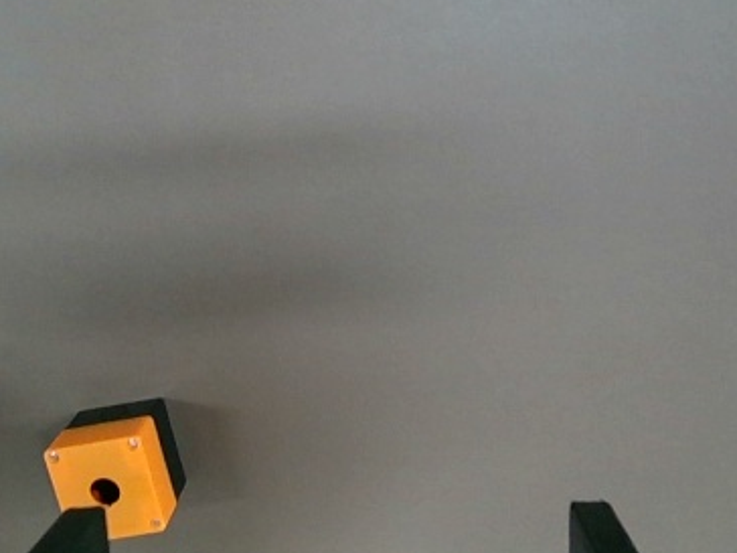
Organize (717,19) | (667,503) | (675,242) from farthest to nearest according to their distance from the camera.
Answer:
(667,503) > (675,242) > (717,19)

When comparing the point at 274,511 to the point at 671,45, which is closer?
the point at 671,45

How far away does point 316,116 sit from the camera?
21.75 inches

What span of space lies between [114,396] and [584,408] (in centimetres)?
36.6

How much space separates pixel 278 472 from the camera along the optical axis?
2.091 feet

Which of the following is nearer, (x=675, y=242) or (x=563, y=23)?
(x=563, y=23)

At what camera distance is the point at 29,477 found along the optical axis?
2.115 ft

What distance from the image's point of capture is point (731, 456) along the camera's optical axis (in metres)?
0.621

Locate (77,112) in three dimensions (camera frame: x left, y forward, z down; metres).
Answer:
(0.207, 0.557, -0.117)

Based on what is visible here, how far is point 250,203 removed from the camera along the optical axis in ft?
1.880

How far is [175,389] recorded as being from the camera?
619mm

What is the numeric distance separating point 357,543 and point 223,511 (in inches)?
4.41

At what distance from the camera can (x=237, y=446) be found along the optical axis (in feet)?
2.072

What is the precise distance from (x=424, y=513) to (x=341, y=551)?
0.252 ft

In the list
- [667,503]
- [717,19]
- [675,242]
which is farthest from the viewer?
[667,503]

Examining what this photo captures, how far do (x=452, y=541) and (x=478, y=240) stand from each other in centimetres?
25.5

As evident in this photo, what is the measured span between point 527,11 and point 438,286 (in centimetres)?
20.7

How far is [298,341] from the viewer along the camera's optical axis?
0.604m

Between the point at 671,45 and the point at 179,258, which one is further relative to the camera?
the point at 179,258

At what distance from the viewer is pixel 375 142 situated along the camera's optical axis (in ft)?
1.826

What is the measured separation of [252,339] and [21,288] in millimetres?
178

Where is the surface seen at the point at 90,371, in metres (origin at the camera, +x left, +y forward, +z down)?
(0.215, 0.616, 0.073)

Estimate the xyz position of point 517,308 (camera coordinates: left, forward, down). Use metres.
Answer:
(-0.112, 0.590, 0.024)
